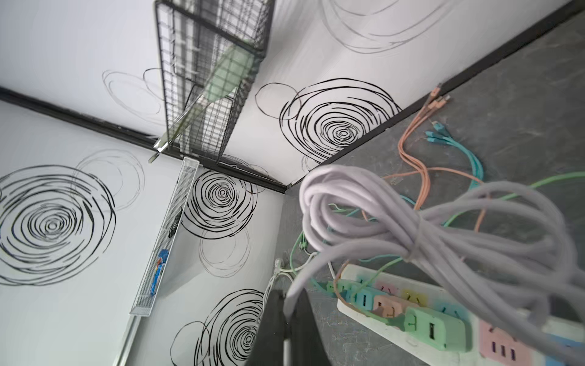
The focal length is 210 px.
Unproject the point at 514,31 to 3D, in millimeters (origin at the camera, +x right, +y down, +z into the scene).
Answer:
(317, -194, 283)

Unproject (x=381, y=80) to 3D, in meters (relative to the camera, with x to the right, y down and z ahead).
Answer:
(0.185, -0.183, 0.394)

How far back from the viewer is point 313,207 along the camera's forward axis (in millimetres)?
98

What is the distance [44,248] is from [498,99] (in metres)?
1.05

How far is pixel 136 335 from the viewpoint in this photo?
2.005 feet

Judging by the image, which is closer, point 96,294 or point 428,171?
point 428,171

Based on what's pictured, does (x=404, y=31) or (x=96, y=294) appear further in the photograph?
(x=96, y=294)

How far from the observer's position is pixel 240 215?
2.738ft

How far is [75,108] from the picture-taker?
0.67m

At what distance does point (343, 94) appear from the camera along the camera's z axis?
0.45 metres

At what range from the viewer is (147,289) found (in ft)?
1.91

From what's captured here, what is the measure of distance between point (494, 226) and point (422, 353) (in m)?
0.16

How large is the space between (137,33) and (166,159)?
0.46 m

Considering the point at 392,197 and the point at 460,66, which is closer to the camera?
the point at 392,197

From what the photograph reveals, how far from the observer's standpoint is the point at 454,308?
0.726 feet

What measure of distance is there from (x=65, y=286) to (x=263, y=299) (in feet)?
1.95

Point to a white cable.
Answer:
[364,222]

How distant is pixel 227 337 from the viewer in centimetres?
70.7
